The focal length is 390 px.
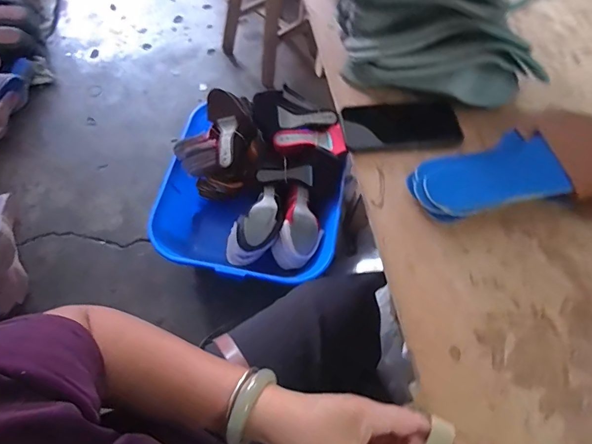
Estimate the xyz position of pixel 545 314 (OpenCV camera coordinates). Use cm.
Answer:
(27.7, 10.4, 45.0)

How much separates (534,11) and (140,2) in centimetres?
174.4

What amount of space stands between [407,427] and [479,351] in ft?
0.51

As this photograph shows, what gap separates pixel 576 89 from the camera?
2.074 ft

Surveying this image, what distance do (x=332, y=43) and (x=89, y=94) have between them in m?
1.24

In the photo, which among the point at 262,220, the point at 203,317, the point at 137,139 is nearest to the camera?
the point at 262,220

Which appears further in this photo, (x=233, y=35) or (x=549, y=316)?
(x=233, y=35)

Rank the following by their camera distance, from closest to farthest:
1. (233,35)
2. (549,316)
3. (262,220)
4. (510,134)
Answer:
(549,316)
(510,134)
(262,220)
(233,35)

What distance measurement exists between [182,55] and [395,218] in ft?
4.93

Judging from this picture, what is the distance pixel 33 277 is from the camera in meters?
1.11

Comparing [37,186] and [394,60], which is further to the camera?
[37,186]

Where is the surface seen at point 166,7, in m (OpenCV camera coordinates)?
(-0.606, -0.996, 1.785)

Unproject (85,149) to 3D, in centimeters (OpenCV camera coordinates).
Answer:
(-75.8, -25.9, 136.6)

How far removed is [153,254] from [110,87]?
0.76 meters

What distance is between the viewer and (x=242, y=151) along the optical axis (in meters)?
1.22

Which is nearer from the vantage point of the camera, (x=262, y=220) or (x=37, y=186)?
(x=262, y=220)

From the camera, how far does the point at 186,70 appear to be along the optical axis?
1.62 metres

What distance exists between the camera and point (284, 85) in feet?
5.15

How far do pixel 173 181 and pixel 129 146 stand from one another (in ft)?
1.22

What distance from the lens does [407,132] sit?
56.7 cm

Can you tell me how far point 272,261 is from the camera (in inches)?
46.55

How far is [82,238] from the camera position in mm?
1205

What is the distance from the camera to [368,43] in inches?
23.02
